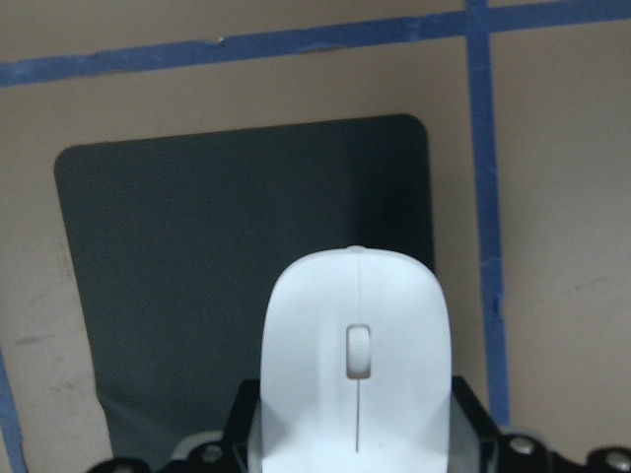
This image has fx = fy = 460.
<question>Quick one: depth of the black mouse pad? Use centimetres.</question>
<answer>20.6 cm</answer>
